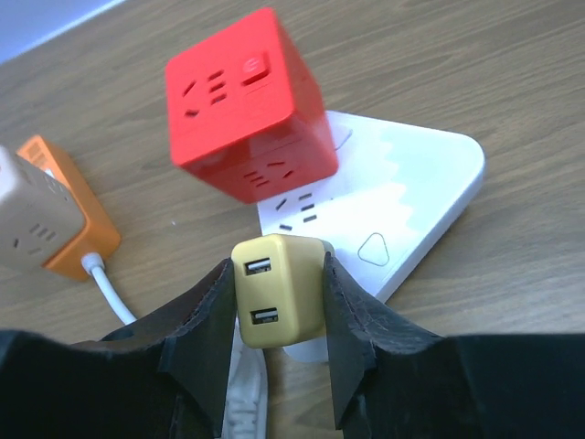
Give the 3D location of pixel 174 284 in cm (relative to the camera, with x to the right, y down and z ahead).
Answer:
(-7.6, 4.0, 22.9)

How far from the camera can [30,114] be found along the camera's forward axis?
363 mm

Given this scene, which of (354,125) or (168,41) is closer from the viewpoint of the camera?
(354,125)

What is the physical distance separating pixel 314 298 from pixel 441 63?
0.180 m

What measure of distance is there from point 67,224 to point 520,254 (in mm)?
267

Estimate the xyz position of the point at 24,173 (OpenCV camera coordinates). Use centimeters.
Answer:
(-16.9, -3.0, 22.3)

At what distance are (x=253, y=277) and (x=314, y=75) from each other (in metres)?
0.180

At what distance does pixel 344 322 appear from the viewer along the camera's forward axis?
8.7cm

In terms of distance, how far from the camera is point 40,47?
1.353 ft

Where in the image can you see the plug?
(279, 288)

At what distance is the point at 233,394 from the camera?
17.6 centimetres

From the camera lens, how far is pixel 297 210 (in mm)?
198

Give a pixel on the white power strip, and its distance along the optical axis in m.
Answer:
(411, 182), 0.184 m

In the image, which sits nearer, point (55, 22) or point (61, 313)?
point (61, 313)

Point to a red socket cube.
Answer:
[242, 101]

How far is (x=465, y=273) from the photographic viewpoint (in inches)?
6.97

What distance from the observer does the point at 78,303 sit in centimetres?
24.8

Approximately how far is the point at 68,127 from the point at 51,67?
11.0cm

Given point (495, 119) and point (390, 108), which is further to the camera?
point (390, 108)

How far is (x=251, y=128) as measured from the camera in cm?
14.8
